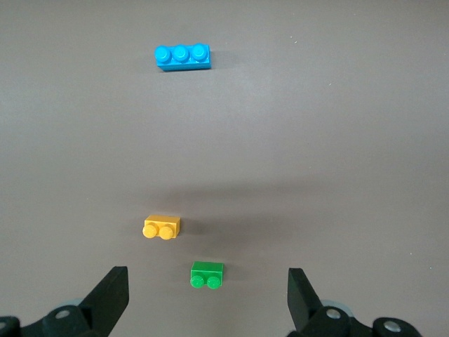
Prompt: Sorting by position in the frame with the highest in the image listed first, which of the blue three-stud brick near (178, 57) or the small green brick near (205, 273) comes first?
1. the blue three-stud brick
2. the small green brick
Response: 1

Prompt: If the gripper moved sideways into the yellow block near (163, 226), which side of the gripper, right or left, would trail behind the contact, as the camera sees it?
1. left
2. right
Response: 2

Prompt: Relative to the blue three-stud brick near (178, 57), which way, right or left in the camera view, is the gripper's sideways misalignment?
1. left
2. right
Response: 2

